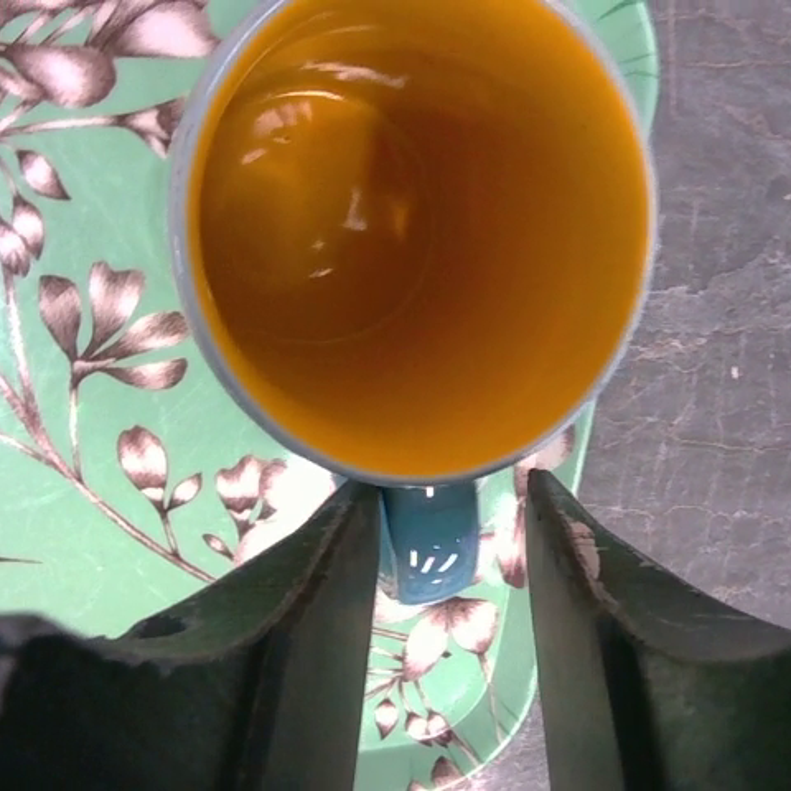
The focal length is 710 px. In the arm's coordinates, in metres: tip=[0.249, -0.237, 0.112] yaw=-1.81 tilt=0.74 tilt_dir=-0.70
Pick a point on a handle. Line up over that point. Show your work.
Handle: pixel (429, 552)
Where the gripper would land: (450, 486)
Error right in the picture: about -0.006 m
Error up in the picture: about -0.012 m
Picture right, in the arm's axes = (cos(yaw), sin(yaw)) = (cos(-1.81), sin(-1.81)) = (-0.237, -0.972)
Picture up, in the arm's axes = (-sin(yaw), cos(yaw)) = (0.972, -0.237)
Move = error right * picture right + error up * picture up = -0.006 * (-0.237, -0.972) + (-0.012) * (0.972, -0.237) = (-0.010, 0.009) m
New position = tip + move = (0.249, -0.237) + (-0.010, 0.009) = (0.239, -0.228) m
Distance to move = sqrt((-0.010)^2 + 0.009^2) = 0.013 m
Lined up before moving (within 0.02 m)? 0.013 < 0.02, so yes
